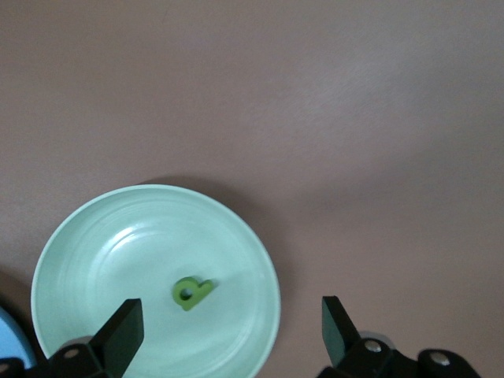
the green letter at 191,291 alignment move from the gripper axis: Left: 4.2 centimeters, then down: 4.0 centimeters.
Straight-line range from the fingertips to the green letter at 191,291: 11.4 centimeters.
